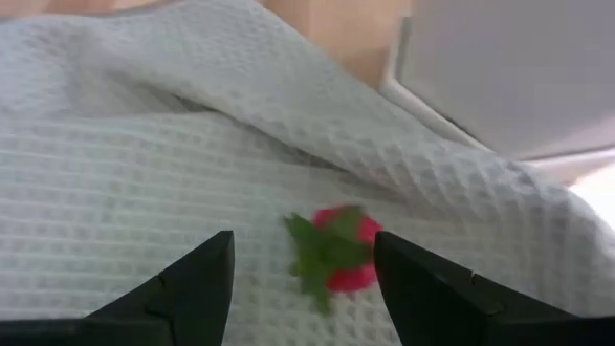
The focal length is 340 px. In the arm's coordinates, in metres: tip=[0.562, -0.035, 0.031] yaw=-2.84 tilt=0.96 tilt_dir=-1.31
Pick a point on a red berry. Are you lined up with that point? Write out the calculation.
Red berry: at (344, 257)
Where the gripper would land, going straight down: (304, 272)
Offset right in the picture ≈ 0.014 m
Offset up in the picture ≈ 0.003 m
Picture right, in the arm's axes = (cos(yaw), sin(yaw)) = (cos(-2.84), sin(-2.84)) = (-0.955, -0.297)
Picture up, in the arm's axes = (-sin(yaw), cos(yaw)) = (0.297, -0.955)
Move = offset right · picture right + offset up · picture up = 0.014 · (-0.955, -0.297) + 0.003 · (0.297, -0.955) = (-0.012, -0.007) m
Target = tip + move = (0.562, -0.035) + (-0.012, -0.007) = (0.550, -0.042) m
Distance to move = √((-0.012)² + (-0.007)²) = 0.014 m
Lined up (within 0.02 m)? 0.014 < 0.02, so yes
